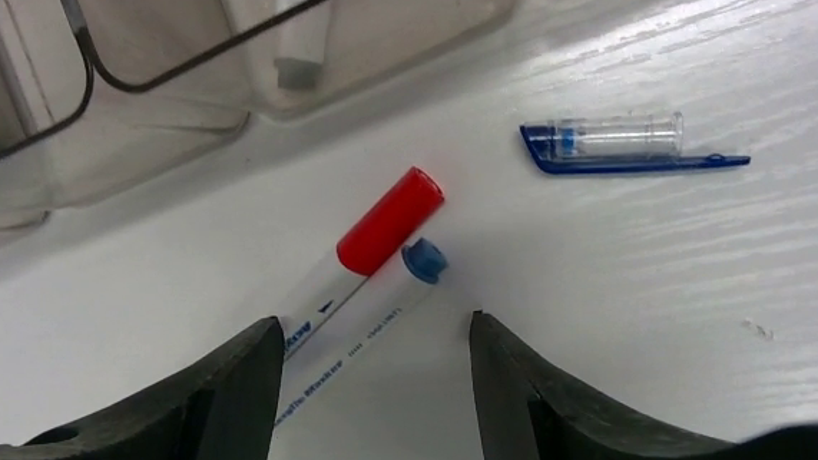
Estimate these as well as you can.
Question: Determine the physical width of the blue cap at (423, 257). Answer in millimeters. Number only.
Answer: 11

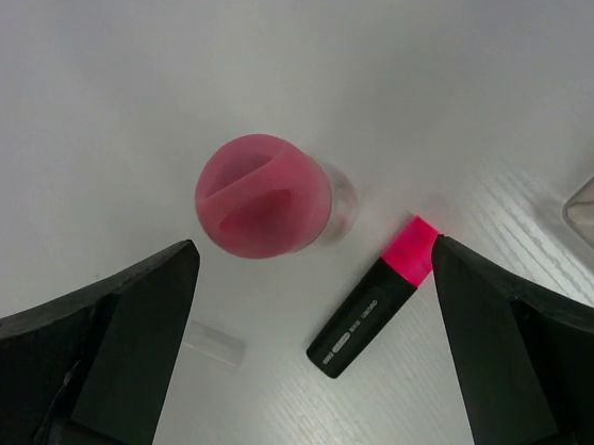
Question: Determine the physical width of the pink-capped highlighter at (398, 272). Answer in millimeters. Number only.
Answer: 25

